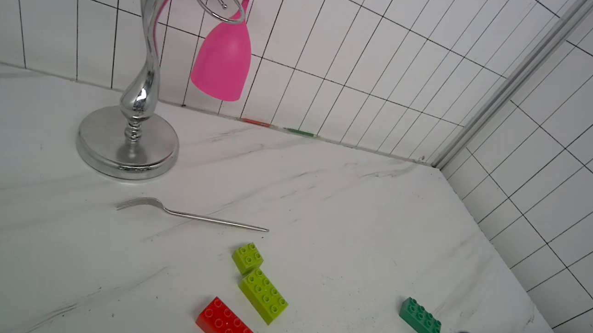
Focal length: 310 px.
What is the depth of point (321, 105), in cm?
75.7
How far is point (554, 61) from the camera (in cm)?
77.5
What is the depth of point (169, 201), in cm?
46.0
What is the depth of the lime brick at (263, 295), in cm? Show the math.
Real size ≈ 6.3 cm
Edge pixels: (247, 275), (278, 315)
Size in the image = √((278 - 247)² + (315 - 275)²) = 51 px
Distance from the camera = focal length · real size / size in the image = 310 · 6.3 / 51 = 38.3 cm
